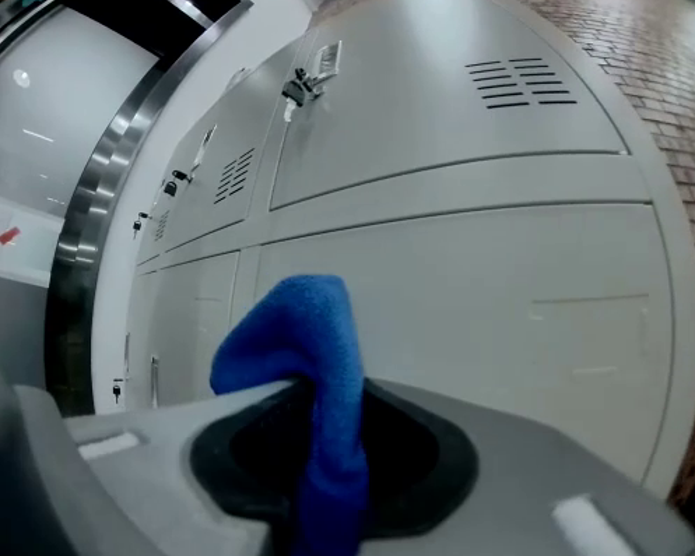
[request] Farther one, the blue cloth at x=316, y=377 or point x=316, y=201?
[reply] point x=316, y=201
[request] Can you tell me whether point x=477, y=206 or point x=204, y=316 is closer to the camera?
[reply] point x=477, y=206
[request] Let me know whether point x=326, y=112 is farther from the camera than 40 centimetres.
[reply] No.
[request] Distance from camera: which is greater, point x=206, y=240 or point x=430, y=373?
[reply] point x=206, y=240
